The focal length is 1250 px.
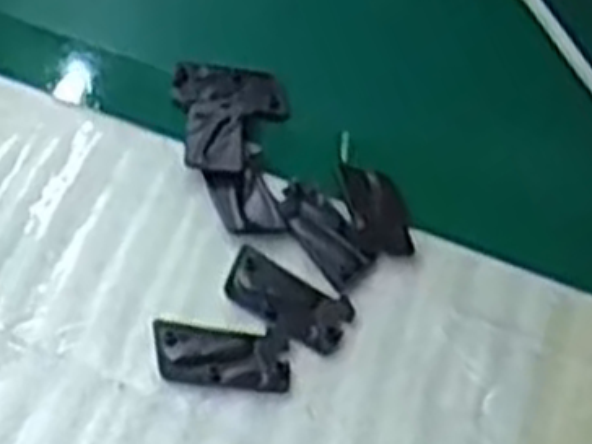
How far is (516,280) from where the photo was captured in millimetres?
349

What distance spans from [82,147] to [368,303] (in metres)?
0.090

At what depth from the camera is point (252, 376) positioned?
0.312 meters

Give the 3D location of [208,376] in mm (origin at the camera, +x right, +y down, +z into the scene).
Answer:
(-22, 38, 310)

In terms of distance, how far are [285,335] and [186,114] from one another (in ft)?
0.259

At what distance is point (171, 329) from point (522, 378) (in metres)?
0.090

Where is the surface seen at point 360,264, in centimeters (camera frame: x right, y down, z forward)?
(1.7, 1.1, 33.7)

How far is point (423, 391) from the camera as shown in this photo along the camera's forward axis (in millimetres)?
320

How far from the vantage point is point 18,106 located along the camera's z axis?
0.354 meters

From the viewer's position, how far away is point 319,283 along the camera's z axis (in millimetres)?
331

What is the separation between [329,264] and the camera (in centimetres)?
33.5

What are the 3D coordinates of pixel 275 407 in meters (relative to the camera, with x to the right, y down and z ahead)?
(-0.005, 0.045, 0.309)

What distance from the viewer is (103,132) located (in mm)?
353

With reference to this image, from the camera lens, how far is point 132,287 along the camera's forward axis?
32.1cm

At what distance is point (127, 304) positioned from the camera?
31.8cm
